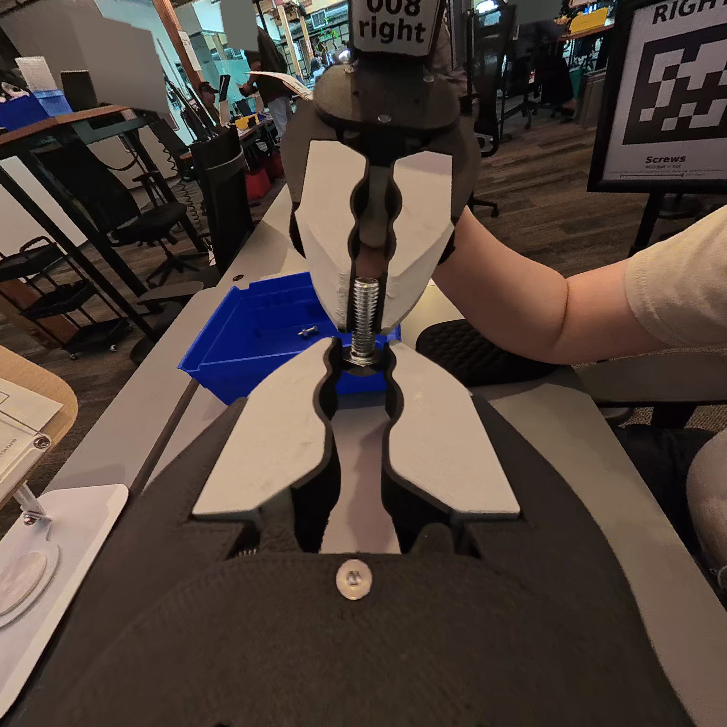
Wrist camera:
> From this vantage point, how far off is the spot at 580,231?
188 cm.
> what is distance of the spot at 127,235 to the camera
237 cm.
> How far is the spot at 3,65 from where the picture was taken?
433 cm.
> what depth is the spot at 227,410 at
9 cm.
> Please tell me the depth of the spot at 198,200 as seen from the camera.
459 cm.
